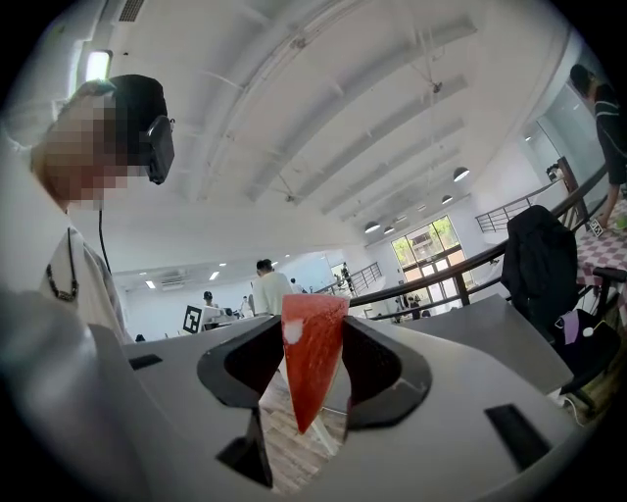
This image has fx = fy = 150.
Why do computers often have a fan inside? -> The fan moves air to carry heat away from parts such as the processor.
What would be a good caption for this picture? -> A robot gripper holds a red wedge-shaped object in a bright, busy workspace.
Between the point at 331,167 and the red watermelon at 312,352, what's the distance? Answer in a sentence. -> Measured point to point, the point at 331,167 and the red watermelon at 312,352 are 3.44 metres apart.
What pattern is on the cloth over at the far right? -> It has a checkered pattern in pinkish and white tones.
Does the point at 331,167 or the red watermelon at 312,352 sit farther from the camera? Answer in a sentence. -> Of the point at 331,167 and the red watermelon at 312,352, the more distant from the viewpoint is the point at 331,167.
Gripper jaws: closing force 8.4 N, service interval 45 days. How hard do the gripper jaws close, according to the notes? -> 8.4 N
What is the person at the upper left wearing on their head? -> They are wearing a black headset that looks like a VR headset.
